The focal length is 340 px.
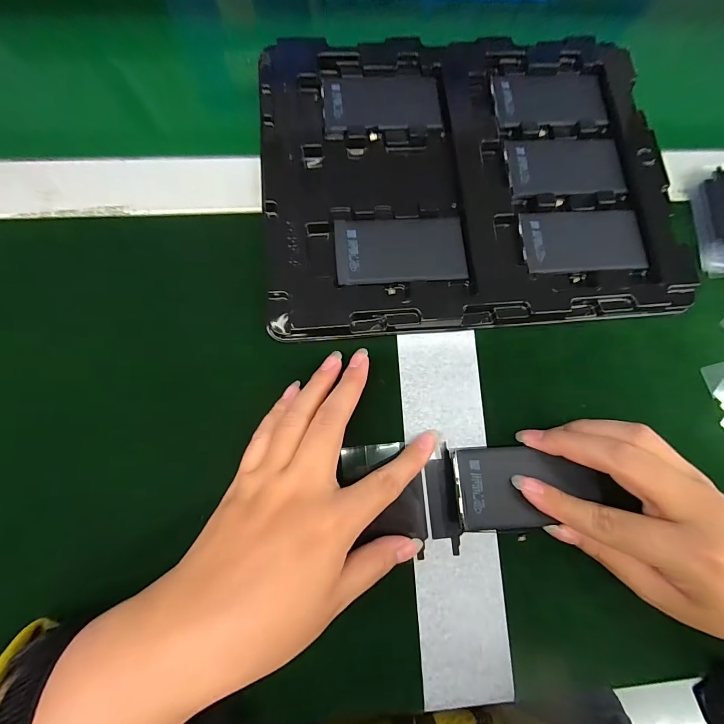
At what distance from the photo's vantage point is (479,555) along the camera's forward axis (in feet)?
0.66

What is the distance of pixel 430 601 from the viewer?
195 mm

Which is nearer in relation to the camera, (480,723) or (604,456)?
(604,456)

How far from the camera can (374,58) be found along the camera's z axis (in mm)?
248

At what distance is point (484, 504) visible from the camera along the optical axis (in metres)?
0.19

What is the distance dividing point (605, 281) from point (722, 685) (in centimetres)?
23.9

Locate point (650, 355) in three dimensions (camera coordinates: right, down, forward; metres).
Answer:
(0.193, -0.004, 0.229)

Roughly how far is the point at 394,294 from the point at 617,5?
0.43m

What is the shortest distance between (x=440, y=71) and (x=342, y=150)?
0.303 feet

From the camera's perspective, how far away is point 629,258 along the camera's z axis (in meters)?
0.23

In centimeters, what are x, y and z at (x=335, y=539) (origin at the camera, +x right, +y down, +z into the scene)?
(-1.2, 8.3, 16.0)

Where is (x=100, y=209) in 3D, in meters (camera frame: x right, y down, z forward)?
(-0.169, -0.099, 0.221)

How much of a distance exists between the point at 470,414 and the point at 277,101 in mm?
244

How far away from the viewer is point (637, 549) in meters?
0.17

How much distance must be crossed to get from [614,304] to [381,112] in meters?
0.20

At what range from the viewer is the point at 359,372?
20.0 centimetres

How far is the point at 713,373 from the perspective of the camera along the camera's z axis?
22.8cm

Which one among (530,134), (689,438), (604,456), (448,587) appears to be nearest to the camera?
(604,456)

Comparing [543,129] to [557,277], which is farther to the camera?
[543,129]

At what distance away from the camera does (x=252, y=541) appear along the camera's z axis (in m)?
0.15

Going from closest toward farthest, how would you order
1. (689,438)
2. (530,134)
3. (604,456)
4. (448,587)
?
(604,456), (448,587), (689,438), (530,134)

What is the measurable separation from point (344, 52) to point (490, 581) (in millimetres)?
364
